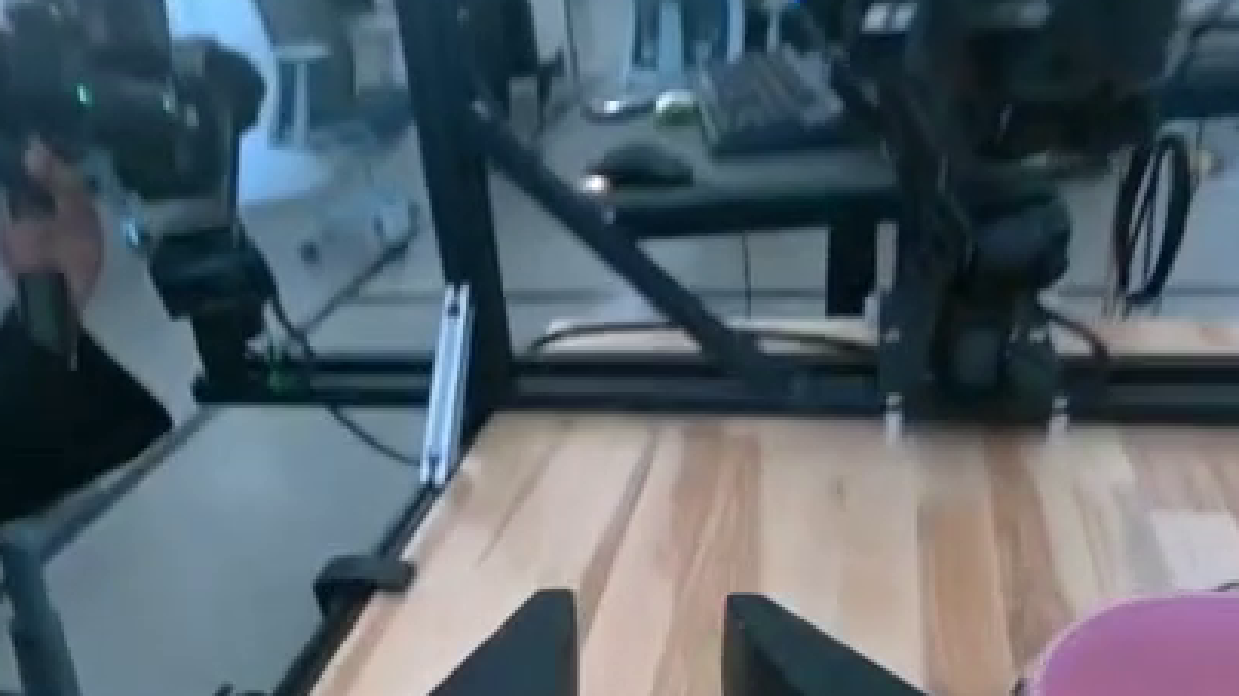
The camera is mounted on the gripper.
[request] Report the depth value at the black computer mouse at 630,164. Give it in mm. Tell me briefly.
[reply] 1129mm from the camera.
